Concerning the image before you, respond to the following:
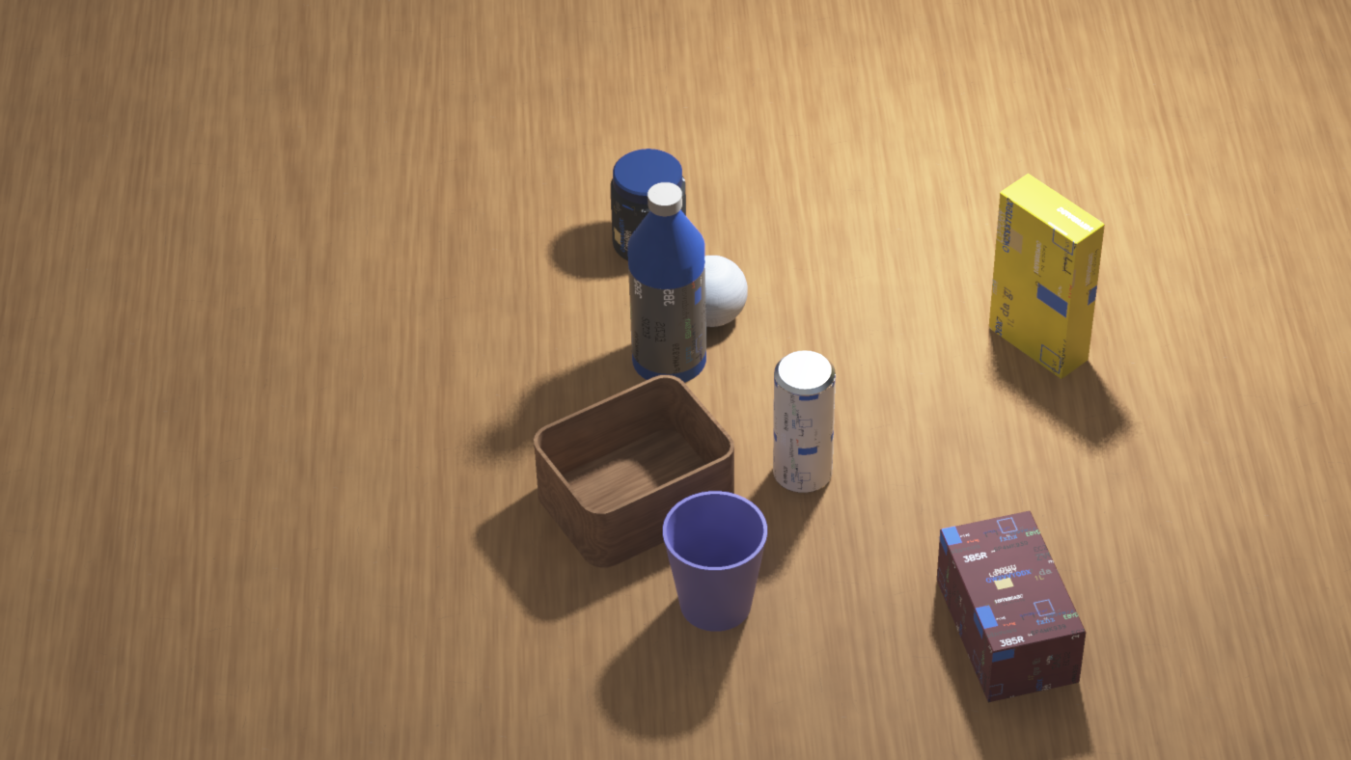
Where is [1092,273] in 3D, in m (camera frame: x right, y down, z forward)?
(0.374, -0.096, 2.605)

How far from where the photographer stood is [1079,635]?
7.820 feet

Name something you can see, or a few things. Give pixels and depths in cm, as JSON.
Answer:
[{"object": "bin", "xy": [629, 467], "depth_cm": 260.6}, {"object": "can", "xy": [803, 421], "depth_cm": 251.3}]

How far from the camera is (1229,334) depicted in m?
2.714

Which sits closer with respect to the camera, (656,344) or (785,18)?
(656,344)

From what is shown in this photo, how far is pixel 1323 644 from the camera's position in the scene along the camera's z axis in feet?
8.056

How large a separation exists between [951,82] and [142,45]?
2.770 feet

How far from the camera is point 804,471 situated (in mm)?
2559

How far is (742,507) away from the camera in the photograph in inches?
96.72

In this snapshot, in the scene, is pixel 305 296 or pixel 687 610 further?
pixel 305 296

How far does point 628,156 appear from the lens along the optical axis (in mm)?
2758

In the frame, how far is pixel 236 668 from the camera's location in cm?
245.8

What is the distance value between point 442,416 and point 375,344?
115 mm

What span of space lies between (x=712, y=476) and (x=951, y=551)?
223 millimetres

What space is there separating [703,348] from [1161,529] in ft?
1.477

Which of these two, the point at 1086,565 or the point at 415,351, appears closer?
the point at 1086,565

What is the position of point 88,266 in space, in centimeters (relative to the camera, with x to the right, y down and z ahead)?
(-56.7, -11.0, 280.5)

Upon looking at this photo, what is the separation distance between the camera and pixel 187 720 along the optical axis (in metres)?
2.420
